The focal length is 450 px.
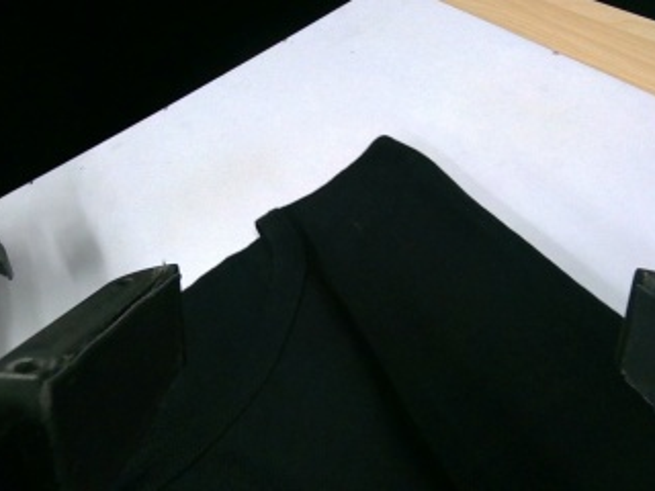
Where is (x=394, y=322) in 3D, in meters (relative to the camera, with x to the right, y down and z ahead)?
(0.033, 0.037, 0.216)

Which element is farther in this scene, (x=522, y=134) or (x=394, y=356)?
(x=522, y=134)

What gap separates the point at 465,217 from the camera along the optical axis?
23.6 centimetres

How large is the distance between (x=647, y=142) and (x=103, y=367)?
0.284 meters

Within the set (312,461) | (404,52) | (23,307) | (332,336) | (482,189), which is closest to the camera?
(312,461)

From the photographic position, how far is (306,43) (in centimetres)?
40.2

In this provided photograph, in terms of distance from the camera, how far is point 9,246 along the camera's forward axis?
0.350 metres

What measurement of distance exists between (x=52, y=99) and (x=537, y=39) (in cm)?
43.3

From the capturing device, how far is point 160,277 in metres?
0.086

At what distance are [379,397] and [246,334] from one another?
0.080 metres

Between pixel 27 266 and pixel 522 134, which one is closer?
pixel 522 134

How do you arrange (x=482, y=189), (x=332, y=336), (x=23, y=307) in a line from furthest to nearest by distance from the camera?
(x=23, y=307), (x=482, y=189), (x=332, y=336)

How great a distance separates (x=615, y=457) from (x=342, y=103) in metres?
0.275

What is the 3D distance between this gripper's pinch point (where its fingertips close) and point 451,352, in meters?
0.105

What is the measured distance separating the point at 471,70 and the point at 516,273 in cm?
17.6

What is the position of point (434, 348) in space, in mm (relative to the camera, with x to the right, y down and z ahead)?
(50, 48, 202)

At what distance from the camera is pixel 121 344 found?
0.071 meters

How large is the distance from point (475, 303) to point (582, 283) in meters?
0.052

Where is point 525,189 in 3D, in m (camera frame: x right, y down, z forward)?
(0.112, -0.032, 0.244)

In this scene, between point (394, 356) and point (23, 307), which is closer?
point (394, 356)

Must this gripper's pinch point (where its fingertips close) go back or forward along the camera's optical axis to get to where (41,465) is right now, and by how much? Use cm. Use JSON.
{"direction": "back", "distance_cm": 5.5}

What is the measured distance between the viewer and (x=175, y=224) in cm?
31.0

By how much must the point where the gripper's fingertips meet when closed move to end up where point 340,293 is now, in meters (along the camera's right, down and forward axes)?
(-0.009, 0.019, 0.124)

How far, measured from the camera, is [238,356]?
232 mm

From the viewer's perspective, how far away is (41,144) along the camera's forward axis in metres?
0.442

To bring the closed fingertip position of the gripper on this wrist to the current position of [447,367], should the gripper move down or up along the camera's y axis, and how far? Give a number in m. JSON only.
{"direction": "down", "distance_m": 0.048}

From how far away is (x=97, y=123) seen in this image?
1.485 feet
